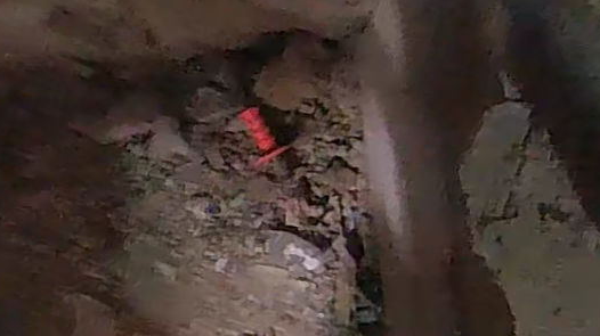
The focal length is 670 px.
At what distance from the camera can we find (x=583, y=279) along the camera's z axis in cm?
25.6

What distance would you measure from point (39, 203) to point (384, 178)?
0.633m

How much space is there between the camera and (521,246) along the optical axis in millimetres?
259

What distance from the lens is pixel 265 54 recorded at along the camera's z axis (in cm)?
117.4

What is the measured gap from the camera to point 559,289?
0.844 feet

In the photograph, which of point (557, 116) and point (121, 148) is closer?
point (557, 116)

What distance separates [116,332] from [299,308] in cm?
33.7

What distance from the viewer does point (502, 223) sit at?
0.258 metres

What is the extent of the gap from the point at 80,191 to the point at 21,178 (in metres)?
0.111

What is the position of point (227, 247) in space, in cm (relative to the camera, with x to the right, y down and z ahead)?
(-13.2, 14.4, 120.5)

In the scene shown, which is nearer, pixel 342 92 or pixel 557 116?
pixel 557 116

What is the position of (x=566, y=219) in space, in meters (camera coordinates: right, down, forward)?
(0.098, 0.019, 0.254)

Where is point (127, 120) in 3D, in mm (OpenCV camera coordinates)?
(-309, -86, 1172)

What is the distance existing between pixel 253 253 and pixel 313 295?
0.424 feet

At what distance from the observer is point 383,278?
120.9 cm

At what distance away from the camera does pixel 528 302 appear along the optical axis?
10.23 inches

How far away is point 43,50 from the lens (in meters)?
1.129

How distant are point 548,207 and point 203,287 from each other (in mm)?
1012

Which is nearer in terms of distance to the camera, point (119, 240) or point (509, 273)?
point (509, 273)

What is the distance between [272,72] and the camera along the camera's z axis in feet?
3.893

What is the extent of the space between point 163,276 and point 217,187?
0.190 meters
